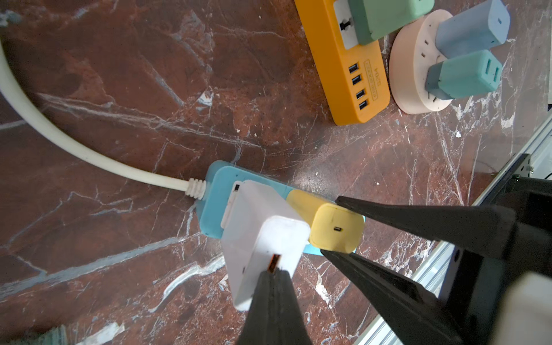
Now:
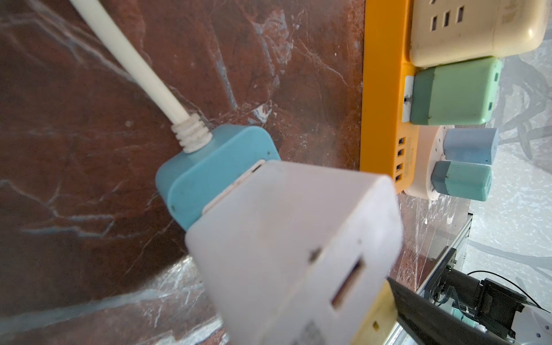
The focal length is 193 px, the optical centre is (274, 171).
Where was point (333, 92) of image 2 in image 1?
[270, 52]
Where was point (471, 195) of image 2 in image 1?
[474, 89]
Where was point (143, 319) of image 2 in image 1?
[173, 255]
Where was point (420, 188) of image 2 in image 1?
[417, 103]
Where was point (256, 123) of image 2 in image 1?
[205, 109]
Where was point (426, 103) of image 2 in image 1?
[365, 19]
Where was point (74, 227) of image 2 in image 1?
[113, 209]
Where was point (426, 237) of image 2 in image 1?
[464, 151]
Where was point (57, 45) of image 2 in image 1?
[64, 113]
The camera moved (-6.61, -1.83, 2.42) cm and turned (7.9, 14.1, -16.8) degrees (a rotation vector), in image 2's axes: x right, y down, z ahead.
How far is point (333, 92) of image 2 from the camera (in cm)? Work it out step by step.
Match in image 1: (270, 52)
Lens distortion: small, but non-square pixels can throw off triangulation
Depth by eye ≈ 15.0 cm
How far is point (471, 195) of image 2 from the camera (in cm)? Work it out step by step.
Match in image 1: (474, 89)
Lens distortion: small
Without the rotation = (474, 89) rotated by (-7.9, -14.1, 16.8) degrees = (399, 172)
Disparity in x = 399 − 471 = -72 px
Pixels from centre = 399 − 274 = 125 px
Depth = (focal length × move right − pixels from centre × move ahead) / disparity = (193 × (-6.61) − 125 × 2.42) / (-72) = (-1275.73 − 302.5) / (-72) = -1578.23 / (-72) = 21.9 cm
